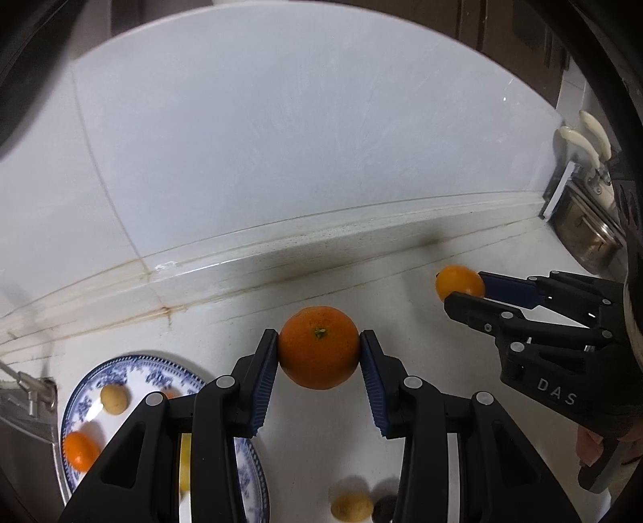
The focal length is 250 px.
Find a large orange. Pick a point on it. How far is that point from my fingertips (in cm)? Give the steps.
Where the fingertips would meet: at (317, 337), depth ~ 13.1 cm
Large orange: at (318, 346), depth ~ 10.0 cm
Ahead = object depth - fingertip depth = 10.0 - 13.1 = -3.1 cm
Right of the fingertips ~ 0.0 cm
Down from the fingertips ~ -0.4 cm
Distance = sqrt(ahead**2 + right**2 + down**2) = sqrt((-3.1)**2 + 0.0**2 + (-0.4)**2) = 3.1 cm
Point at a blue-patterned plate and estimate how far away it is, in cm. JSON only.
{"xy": [121, 372], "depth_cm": 15.8}
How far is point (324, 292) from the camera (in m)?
0.243
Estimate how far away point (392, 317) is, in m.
0.226
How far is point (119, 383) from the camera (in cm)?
15.2
